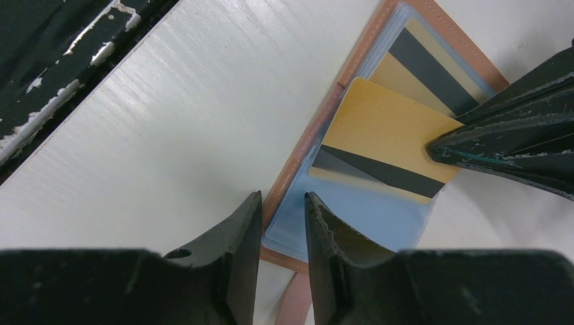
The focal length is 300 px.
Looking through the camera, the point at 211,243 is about 3.2 in away.
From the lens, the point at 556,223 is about 9.8 in away.
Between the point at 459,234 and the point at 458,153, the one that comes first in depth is the point at 458,153.
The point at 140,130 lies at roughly 5.0 in from the camera.
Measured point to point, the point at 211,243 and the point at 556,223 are 11.9 in apart.
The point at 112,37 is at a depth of 4.4 in.
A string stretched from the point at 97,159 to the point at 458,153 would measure 6.8 in.
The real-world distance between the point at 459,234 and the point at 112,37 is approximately 9.5 in.
